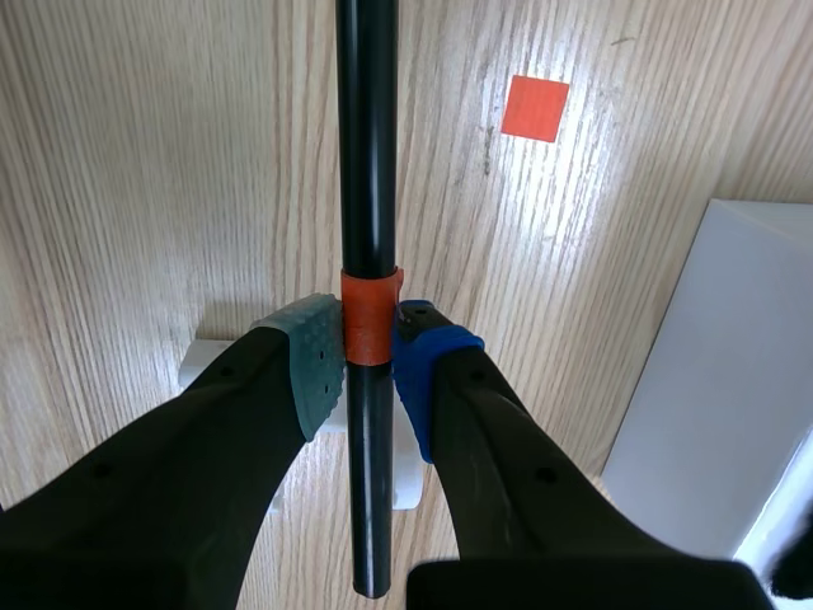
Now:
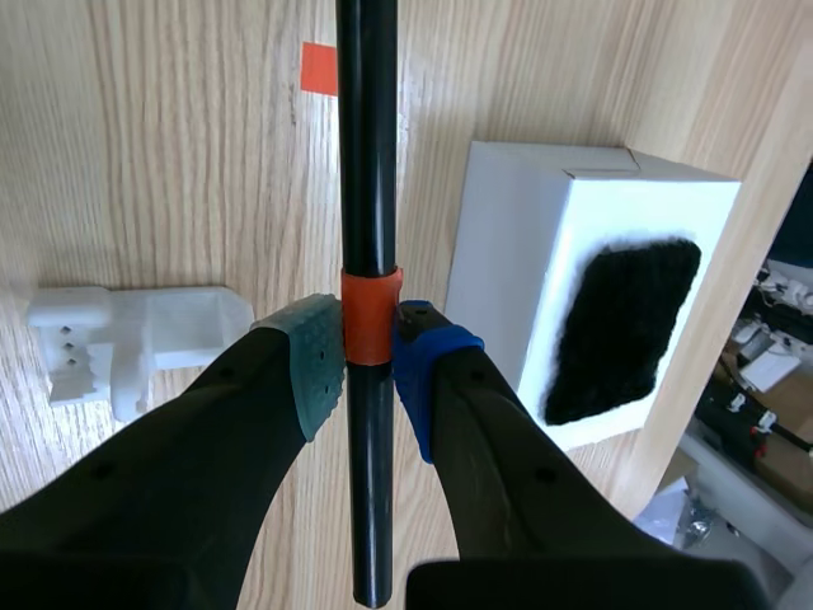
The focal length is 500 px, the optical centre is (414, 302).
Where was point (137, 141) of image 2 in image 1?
[308, 189]
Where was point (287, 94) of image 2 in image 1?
[484, 138]
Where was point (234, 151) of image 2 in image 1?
[412, 203]
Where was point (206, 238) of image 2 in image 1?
hidden
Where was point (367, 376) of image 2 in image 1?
on the gripper
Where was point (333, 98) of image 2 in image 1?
[539, 143]
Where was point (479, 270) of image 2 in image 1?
[698, 369]
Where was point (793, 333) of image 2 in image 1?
out of view
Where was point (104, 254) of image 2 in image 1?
[261, 308]
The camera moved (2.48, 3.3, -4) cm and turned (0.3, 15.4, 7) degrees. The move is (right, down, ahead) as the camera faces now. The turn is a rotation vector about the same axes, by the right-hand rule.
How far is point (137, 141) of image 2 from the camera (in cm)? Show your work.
In image 1: (308, 189)
Lens distortion: small
Without the rotation = (308, 189) rotated by (-0.3, -15.4, -7) degrees = (141, 204)
Parallax in y = 204 - 141 = 63 px
Pixels from centre = 204 - 302 = -98 px
Depth = (focal length × move down - pixels from centre × move ahead) / parallax = (500 × 3.3 - (-98) × (-4)) / 63 = (1650 - 392) / 63 = 1258 / 63 = 20.0 cm
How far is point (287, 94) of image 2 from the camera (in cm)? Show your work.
In image 1: (484, 138)
Lens distortion: small
Without the rotation = (484, 138) rotated by (-0.3, -15.4, -7) degrees = (329, 141)
Parallax in y = 141 - 94 = 47 px
Pixels from centre = 141 - 302 = -161 px
Depth = (focal length × move down - pixels from centre × move ahead) / parallax = (500 × 3.3 - (-161) × (-4)) / 47 = (1650 - 644) / 47 = 1006 / 47 = 21.4 cm
